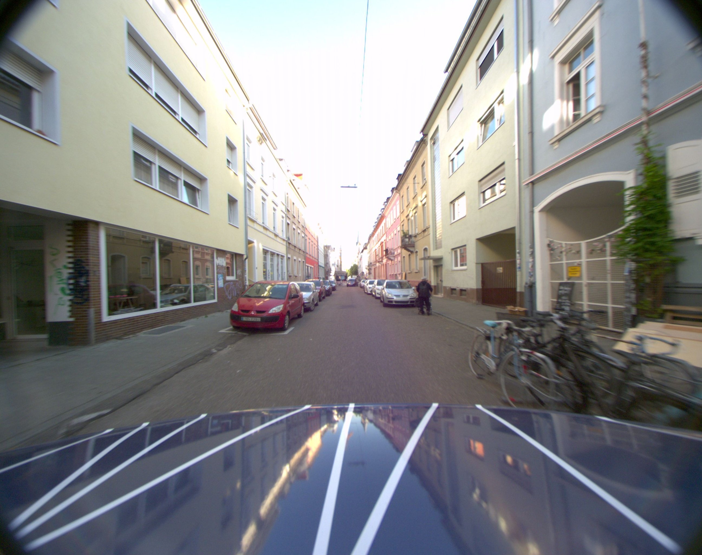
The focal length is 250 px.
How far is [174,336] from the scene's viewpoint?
700 centimetres

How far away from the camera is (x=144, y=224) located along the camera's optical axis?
688 cm

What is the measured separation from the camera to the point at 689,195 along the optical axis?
14.1 feet

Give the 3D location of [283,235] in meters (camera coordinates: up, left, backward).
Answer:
(4.17, 6.36, -22.88)

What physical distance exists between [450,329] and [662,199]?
5.32 meters

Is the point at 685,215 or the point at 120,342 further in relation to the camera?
the point at 120,342

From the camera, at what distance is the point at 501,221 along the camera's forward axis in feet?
31.8

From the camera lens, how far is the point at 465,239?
12709 mm

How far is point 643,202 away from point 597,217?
3.70 metres

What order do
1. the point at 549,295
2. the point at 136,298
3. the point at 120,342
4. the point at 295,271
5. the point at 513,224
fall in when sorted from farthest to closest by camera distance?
the point at 295,271
the point at 136,298
the point at 513,224
the point at 549,295
the point at 120,342

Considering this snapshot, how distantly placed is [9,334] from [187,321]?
12.4 ft

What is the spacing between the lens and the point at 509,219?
9196 mm

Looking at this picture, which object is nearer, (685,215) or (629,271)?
(685,215)

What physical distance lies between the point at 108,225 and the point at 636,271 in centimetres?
1156

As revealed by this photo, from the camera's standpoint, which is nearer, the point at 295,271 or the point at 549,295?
the point at 549,295

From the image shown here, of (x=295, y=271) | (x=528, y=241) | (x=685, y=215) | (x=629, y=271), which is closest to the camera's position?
(x=685, y=215)

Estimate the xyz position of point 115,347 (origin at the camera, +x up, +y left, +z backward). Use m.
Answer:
(-1.60, 5.64, -5.87)

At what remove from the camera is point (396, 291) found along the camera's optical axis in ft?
43.4

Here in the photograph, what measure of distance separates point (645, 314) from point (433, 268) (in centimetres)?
1306

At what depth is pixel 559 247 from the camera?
7.50m

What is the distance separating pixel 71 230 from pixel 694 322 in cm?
1232

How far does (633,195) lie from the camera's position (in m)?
4.89

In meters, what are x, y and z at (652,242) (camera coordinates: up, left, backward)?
(0.73, -5.71, -4.70)
